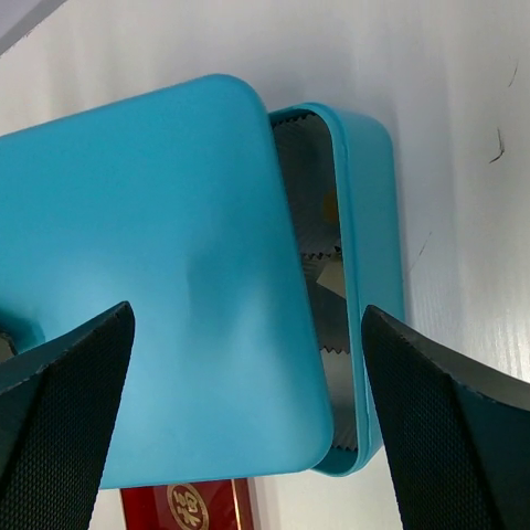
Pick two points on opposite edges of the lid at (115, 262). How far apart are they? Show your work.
Physical size: about 17.7 cm
Edges: (78, 115), (170, 481)
Size in pixels = sqrt((170 - 78)^2 + (481 - 115)^2) = 377 px
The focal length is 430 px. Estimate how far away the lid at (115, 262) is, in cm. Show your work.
Distance = focal length * physical size / size in pixels = 430 * 17.7 / 377 = 20.2 cm
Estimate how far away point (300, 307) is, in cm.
18.6
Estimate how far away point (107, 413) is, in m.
0.122
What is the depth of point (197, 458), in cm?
20.4
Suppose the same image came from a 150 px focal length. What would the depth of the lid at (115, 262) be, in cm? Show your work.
Distance = focal length * physical size / size in pixels = 150 * 17.7 / 377 = 7.0 cm
